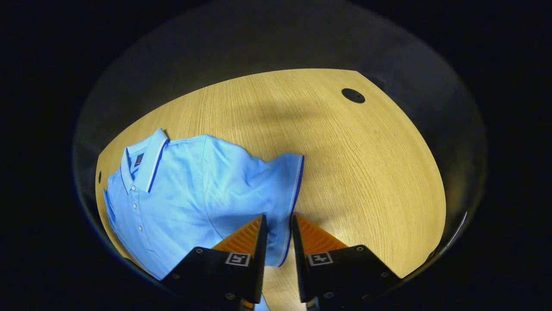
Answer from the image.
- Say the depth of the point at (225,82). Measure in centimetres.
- 24.2 centimetres
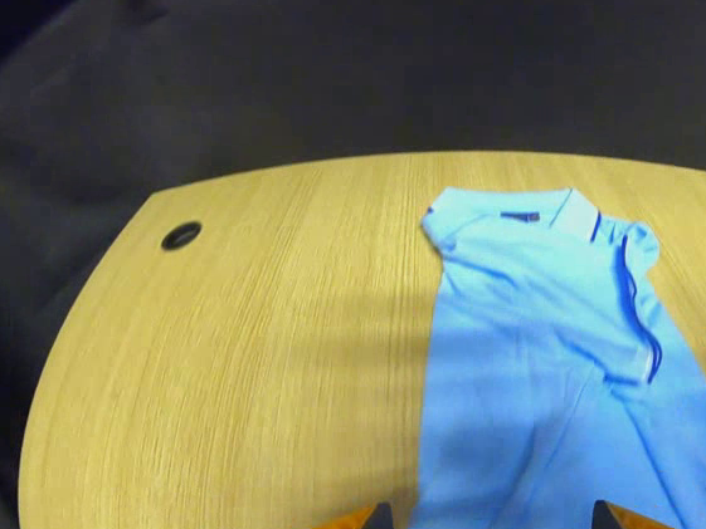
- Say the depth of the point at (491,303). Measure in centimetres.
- 25.1 centimetres
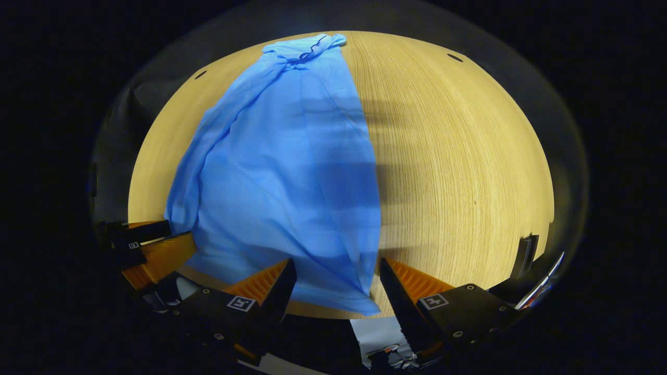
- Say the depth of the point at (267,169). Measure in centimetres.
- 15.0 centimetres
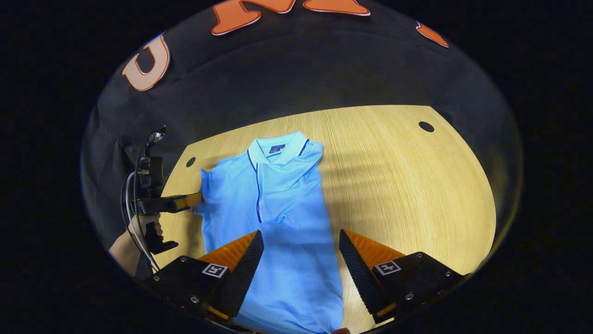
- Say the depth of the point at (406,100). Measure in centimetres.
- 36.1 centimetres
